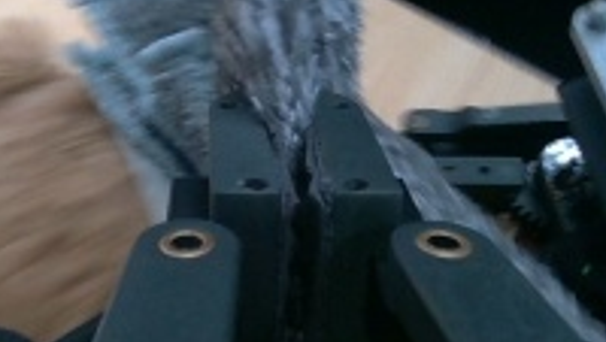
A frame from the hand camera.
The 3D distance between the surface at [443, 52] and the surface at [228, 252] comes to forty centimetres.
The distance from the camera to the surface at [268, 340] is nine centimetres.
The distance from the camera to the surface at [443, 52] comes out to forty-five centimetres.
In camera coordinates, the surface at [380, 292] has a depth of eight centimetres.
